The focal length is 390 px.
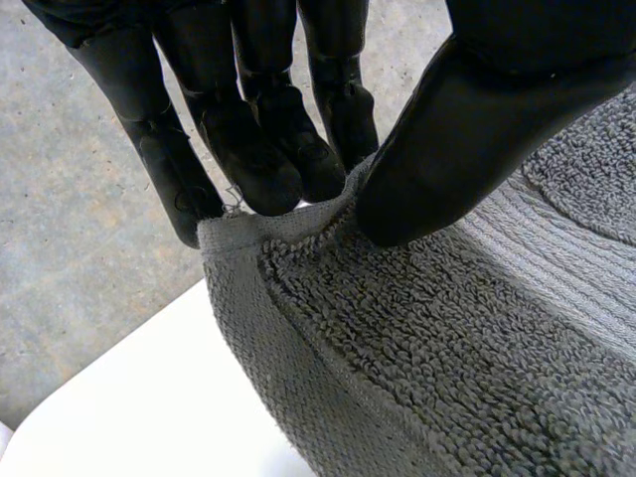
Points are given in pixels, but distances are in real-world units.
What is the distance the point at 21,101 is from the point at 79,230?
161mm

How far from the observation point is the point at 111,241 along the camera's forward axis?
0.52 meters

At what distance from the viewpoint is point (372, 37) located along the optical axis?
25.03 inches

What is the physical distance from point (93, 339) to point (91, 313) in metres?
0.04

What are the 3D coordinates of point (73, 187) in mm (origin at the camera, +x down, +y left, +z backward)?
(-69, 310, -487)

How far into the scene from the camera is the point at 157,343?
46.5cm

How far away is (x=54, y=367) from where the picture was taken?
50.7 cm

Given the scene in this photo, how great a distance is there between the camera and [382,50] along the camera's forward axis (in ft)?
2.13

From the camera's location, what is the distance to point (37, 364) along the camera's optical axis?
1.634ft

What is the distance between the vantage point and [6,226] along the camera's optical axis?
0.46 meters

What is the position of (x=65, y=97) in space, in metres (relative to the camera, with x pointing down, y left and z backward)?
(-0.175, 0.308, -0.469)

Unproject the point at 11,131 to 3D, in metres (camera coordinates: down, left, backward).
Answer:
(-0.129, 0.359, -0.452)

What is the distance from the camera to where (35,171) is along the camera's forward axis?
46.7 cm

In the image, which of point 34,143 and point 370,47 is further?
point 370,47

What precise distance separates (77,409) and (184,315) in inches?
5.87

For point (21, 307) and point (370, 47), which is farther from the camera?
point (370, 47)

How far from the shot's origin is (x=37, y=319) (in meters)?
0.49

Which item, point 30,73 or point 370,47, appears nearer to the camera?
point 30,73

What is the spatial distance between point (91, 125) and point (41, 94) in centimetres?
5.9

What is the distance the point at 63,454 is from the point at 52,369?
18.3 centimetres

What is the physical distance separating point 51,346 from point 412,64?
70.3 cm
